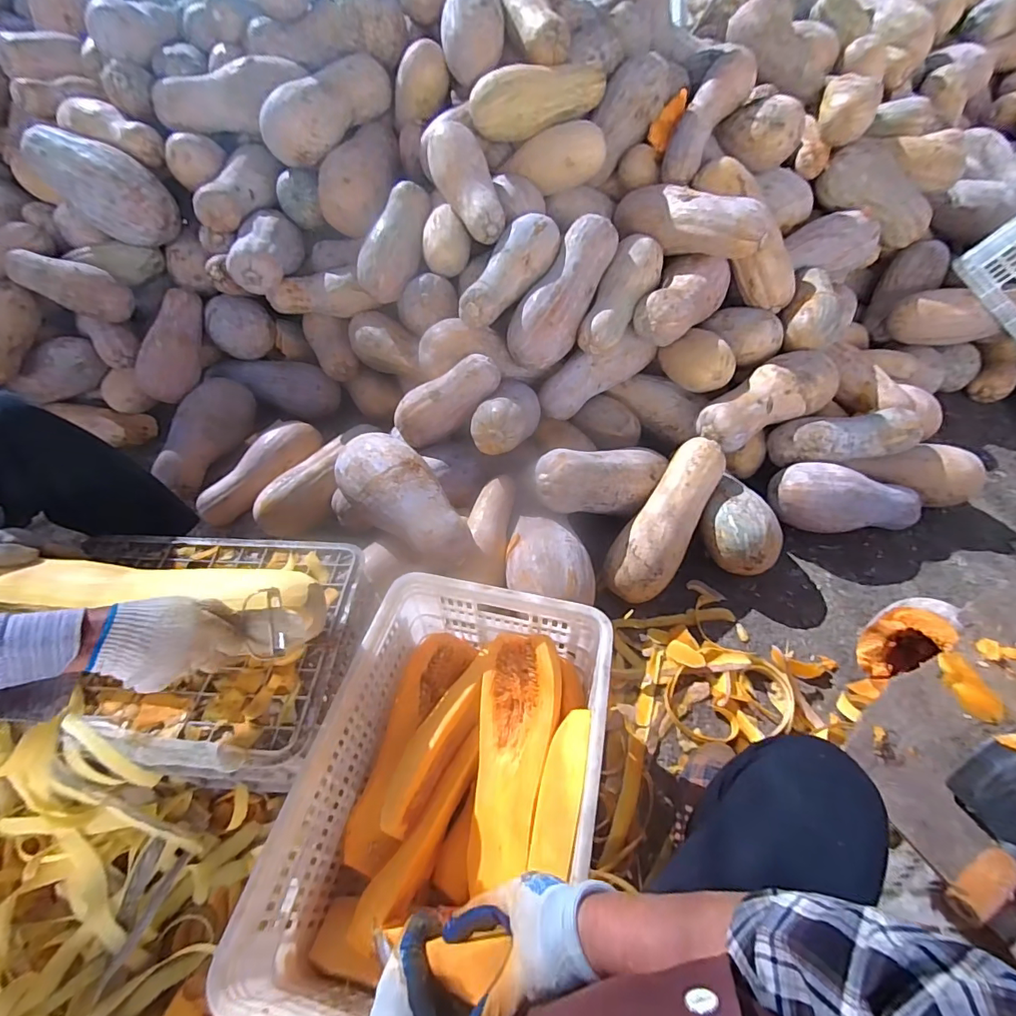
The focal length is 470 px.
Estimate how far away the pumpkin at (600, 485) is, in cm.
108.2
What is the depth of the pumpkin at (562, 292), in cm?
117.8
